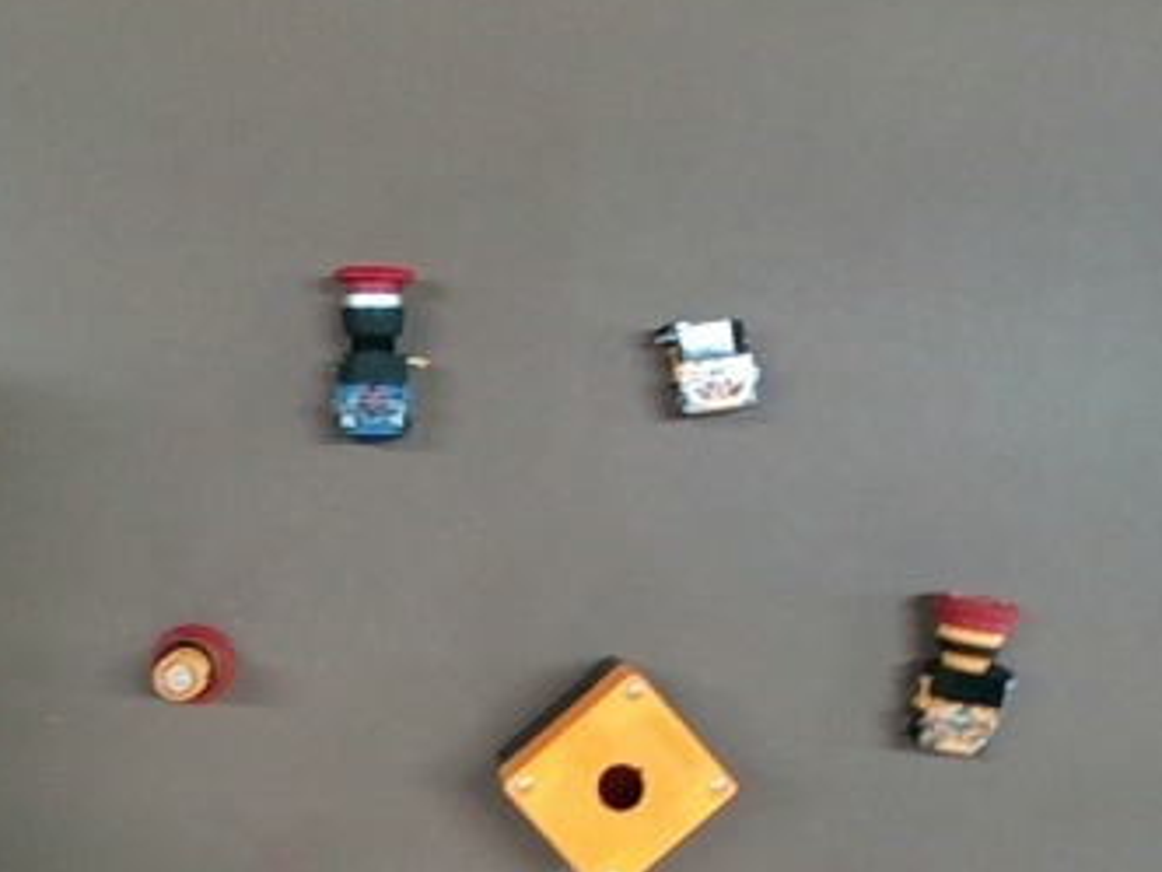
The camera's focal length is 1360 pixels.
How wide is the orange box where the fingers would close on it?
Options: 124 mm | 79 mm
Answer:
79 mm
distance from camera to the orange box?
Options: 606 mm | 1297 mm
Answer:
606 mm
